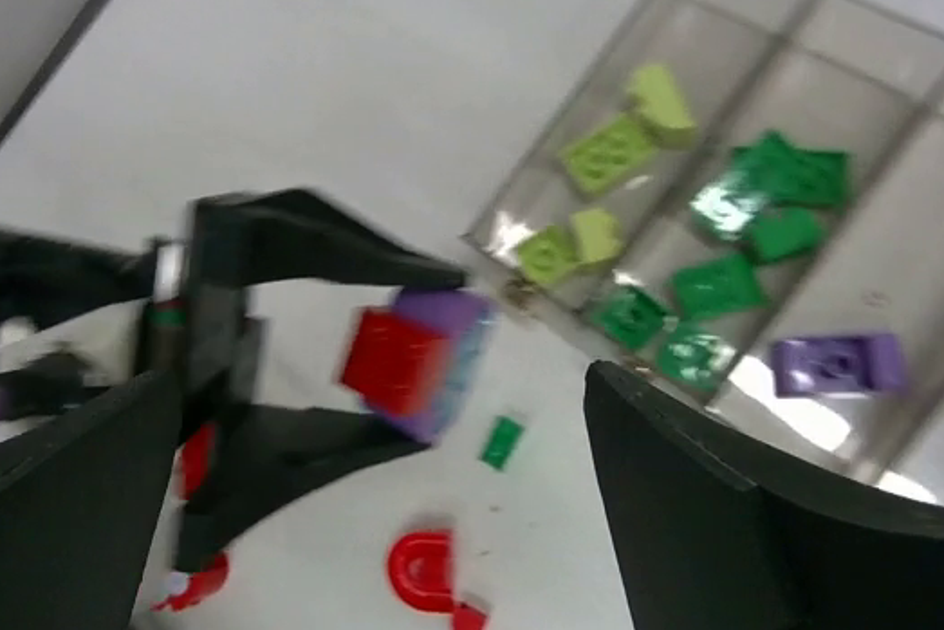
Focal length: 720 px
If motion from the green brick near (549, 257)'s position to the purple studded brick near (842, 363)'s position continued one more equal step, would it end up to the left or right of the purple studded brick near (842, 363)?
Right
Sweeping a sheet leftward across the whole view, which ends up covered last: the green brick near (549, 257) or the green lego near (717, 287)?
The green brick
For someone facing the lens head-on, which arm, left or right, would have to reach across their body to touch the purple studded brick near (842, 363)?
Right
